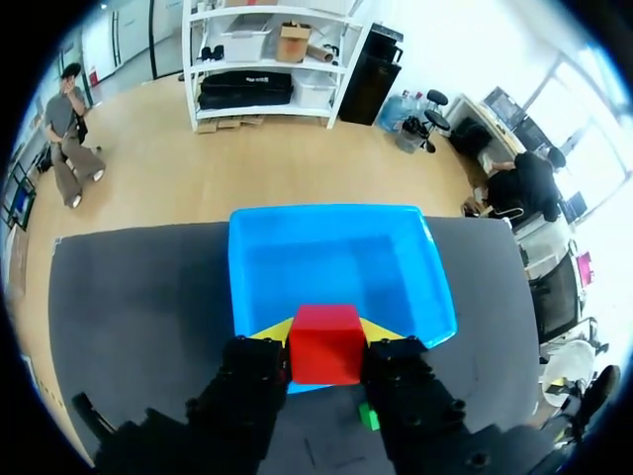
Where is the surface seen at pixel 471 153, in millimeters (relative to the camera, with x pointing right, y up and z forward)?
(1913, 1161, 2069)

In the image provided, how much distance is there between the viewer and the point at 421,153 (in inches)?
69.47

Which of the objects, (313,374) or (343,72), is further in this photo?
(343,72)

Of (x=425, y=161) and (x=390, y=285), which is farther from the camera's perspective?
(x=425, y=161)

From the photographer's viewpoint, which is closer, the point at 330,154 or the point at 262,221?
the point at 262,221

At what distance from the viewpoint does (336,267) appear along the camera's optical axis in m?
0.26

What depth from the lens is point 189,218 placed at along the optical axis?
0.96 metres

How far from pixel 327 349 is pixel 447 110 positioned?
2700mm

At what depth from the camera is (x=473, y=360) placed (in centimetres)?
25.2

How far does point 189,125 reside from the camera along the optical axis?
48.49 inches

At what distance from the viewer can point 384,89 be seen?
133.2 centimetres

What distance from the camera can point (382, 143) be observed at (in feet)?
5.35

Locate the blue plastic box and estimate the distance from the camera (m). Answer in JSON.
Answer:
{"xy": [336, 251], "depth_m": 0.268}

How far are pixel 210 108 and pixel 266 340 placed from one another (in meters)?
1.67

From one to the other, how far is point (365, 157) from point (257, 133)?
836 millimetres

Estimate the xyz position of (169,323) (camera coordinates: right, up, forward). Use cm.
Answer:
(-18.4, -9.5, 18.0)

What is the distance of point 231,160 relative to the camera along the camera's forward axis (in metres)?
1.18

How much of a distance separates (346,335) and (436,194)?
1.79m

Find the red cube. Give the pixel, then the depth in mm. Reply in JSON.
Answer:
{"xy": [324, 347], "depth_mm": 87}
